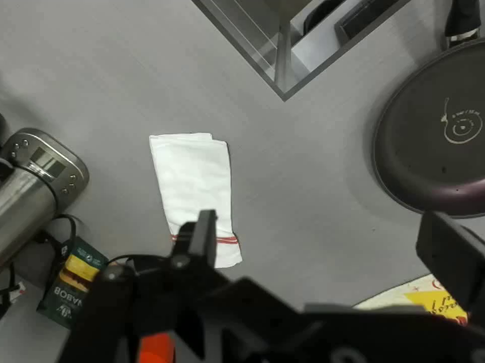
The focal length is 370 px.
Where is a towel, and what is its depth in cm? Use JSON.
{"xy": [191, 159], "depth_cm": 73.2}
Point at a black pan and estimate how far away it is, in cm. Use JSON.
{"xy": [471, 152], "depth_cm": 65.2}
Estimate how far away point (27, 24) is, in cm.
62.2
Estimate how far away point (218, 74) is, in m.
0.635
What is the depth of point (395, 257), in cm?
82.1
